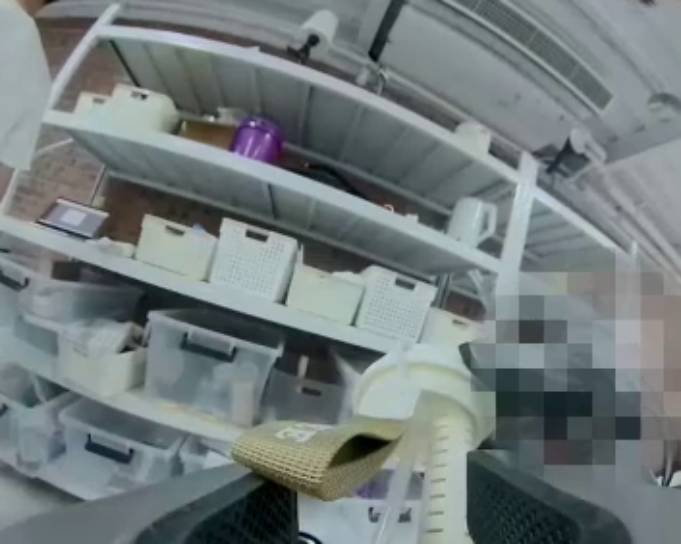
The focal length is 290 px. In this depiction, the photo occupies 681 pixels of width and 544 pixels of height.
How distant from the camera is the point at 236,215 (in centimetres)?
153.7

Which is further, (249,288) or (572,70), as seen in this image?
(572,70)

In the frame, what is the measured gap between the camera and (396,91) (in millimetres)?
1771

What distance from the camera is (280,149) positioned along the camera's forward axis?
109.5cm

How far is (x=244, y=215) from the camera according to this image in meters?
1.546

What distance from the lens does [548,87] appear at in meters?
1.349

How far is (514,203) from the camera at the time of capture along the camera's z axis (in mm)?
1137

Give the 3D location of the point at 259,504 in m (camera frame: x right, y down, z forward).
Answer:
(-0.023, 0.059, 0.062)

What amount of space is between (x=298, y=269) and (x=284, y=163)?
2.945 feet

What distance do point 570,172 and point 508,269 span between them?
1.505 meters

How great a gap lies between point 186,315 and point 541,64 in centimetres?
207.6

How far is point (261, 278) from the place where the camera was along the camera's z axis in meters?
0.954

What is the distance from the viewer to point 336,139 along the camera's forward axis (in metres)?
1.422

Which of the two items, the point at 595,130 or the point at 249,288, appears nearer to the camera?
the point at 249,288

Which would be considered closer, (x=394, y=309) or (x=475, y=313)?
(x=394, y=309)

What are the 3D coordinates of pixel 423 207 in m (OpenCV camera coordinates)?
(0.502, -0.407, 1.754)

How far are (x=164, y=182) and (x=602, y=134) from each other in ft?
9.586

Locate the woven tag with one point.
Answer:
[313,448]
